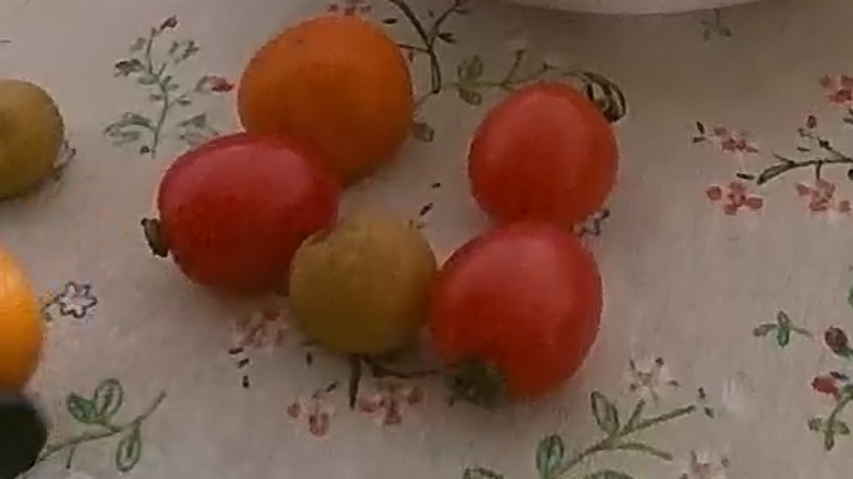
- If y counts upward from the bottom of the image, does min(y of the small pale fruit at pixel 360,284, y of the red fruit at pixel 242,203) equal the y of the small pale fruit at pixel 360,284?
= yes
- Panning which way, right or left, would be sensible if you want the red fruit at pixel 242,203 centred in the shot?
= left
